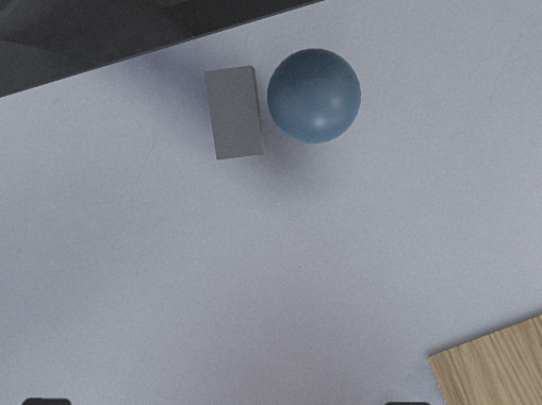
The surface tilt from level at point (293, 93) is 26 deg.
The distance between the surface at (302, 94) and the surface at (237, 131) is 5.1 centimetres.
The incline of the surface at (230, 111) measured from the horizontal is 0 deg.
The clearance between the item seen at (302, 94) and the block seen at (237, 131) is 0.7 centimetres.
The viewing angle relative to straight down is 8 deg.
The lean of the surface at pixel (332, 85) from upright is 66 deg.
